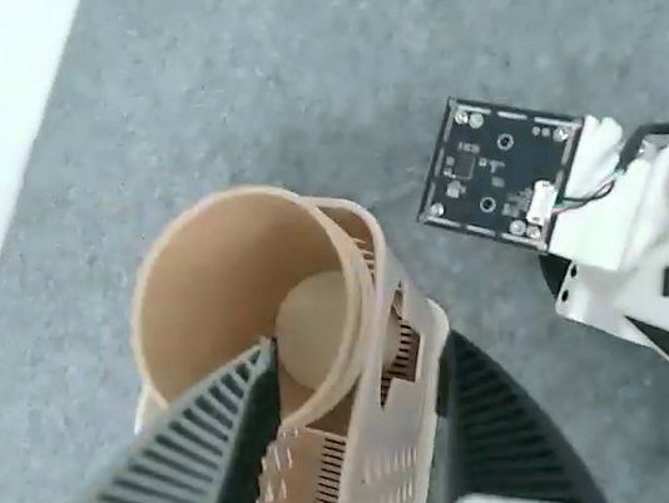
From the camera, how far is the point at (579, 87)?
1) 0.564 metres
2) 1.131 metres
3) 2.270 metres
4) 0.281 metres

4) 0.281 metres

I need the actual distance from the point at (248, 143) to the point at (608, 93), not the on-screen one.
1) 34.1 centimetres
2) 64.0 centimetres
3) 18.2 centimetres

3) 18.2 centimetres

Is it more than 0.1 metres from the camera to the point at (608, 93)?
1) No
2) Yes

2) Yes

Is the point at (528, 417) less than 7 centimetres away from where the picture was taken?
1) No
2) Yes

1) No

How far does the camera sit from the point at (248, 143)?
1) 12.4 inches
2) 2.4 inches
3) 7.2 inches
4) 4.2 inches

1) 12.4 inches

